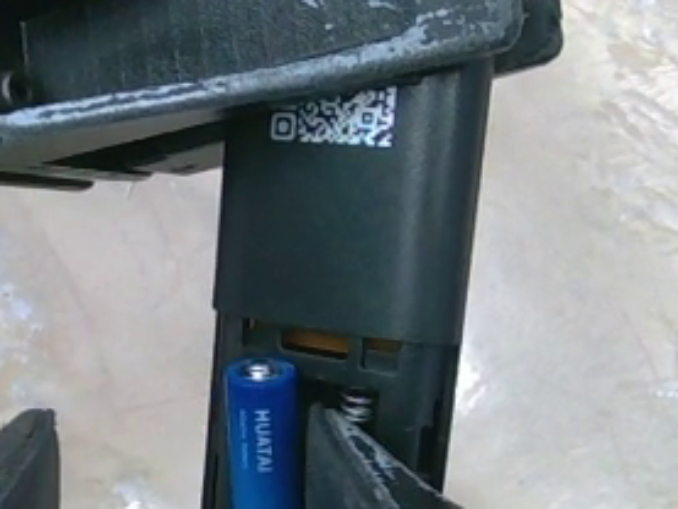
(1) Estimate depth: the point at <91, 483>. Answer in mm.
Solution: 374
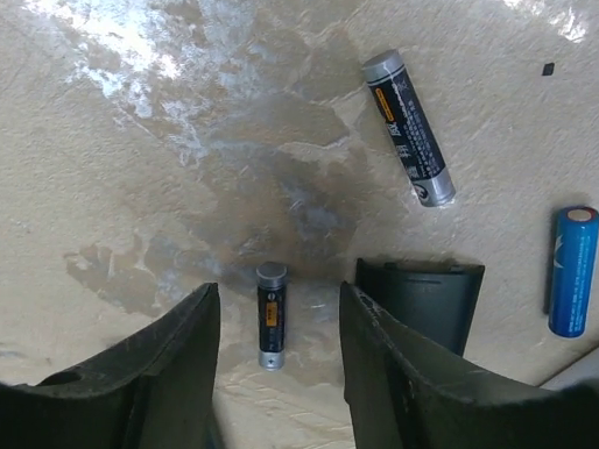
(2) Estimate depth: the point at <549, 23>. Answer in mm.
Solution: 110
